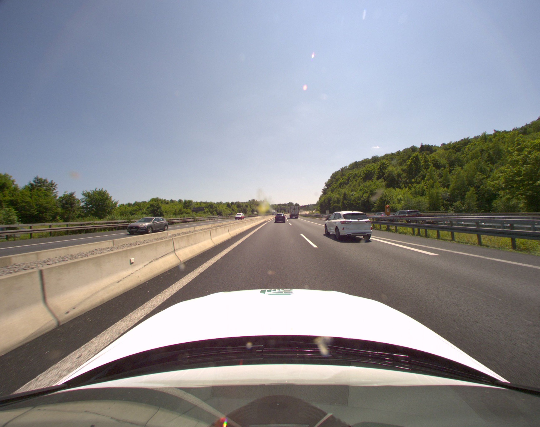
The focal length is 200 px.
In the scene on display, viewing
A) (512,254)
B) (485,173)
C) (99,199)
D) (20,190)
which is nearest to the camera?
(512,254)

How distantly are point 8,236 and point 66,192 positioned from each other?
44.8 m

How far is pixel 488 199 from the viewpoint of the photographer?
56.5 meters

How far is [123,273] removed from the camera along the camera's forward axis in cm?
424

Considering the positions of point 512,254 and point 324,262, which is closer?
point 324,262

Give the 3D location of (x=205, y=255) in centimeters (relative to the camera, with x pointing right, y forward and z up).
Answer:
(-254, 751, -159)

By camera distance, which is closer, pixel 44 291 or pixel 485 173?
pixel 44 291

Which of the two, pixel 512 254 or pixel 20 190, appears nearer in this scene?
pixel 512 254

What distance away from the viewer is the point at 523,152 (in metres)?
26.1

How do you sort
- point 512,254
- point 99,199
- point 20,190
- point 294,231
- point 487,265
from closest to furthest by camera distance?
point 487,265
point 512,254
point 294,231
point 20,190
point 99,199

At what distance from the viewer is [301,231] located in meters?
17.0

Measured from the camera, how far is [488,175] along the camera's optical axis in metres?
57.9

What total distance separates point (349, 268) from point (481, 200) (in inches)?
2898

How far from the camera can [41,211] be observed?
34.6 metres

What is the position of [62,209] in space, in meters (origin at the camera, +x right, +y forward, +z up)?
(-41.29, 39.56, 0.50)

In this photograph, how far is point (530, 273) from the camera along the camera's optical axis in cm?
484

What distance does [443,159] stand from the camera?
234 ft

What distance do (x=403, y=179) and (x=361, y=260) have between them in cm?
7812

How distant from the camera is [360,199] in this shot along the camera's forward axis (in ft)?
238

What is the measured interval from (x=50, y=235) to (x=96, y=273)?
20833 millimetres

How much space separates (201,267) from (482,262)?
827 centimetres

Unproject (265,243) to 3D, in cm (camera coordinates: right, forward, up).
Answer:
(-42, 1041, -161)

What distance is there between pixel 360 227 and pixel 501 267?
4.76 metres
